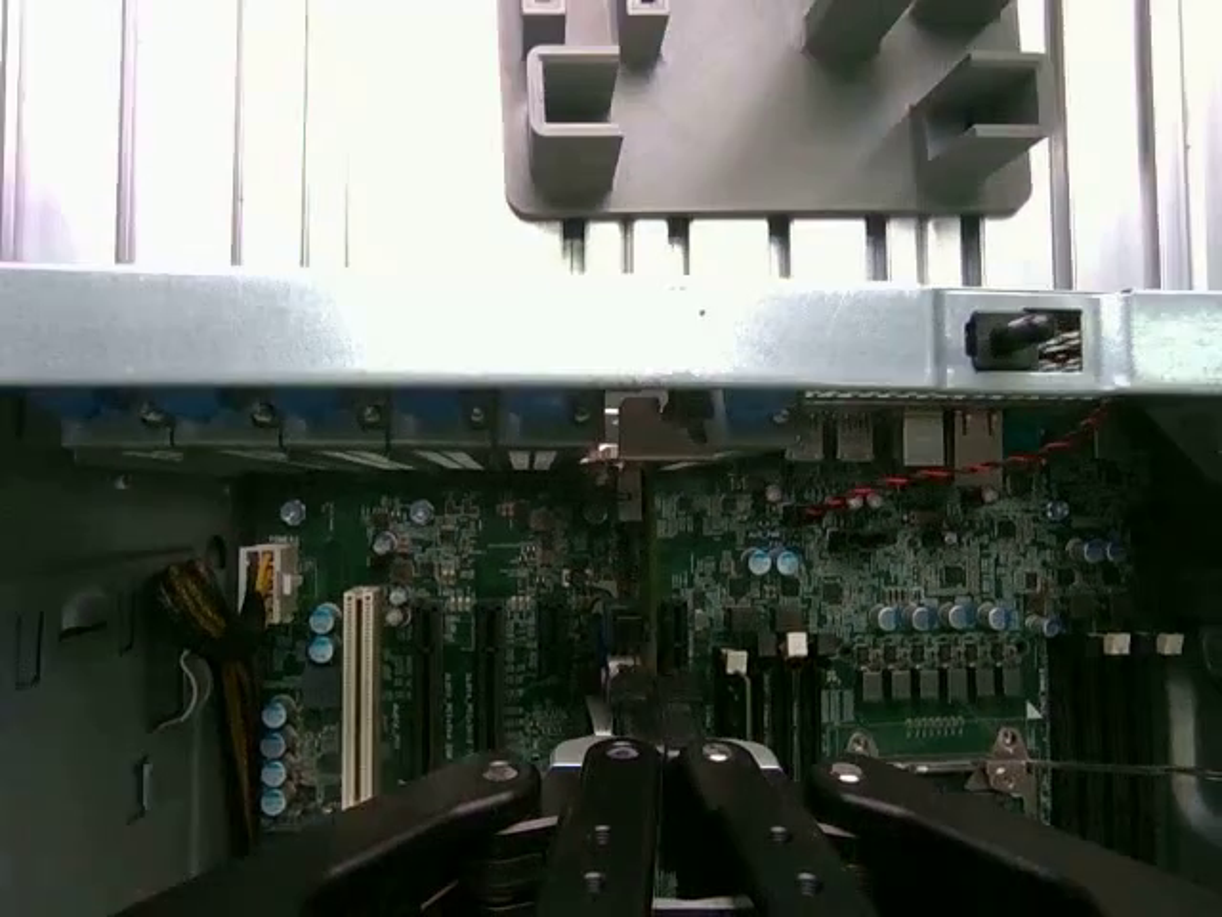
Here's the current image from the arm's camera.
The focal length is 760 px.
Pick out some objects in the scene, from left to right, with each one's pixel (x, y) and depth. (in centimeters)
- gray plastic fixture: [573, 142]; 24.8 cm
- green motherboard: [806, 612]; 26.3 cm
- gray plastic fixture: [986, 111]; 27.8 cm

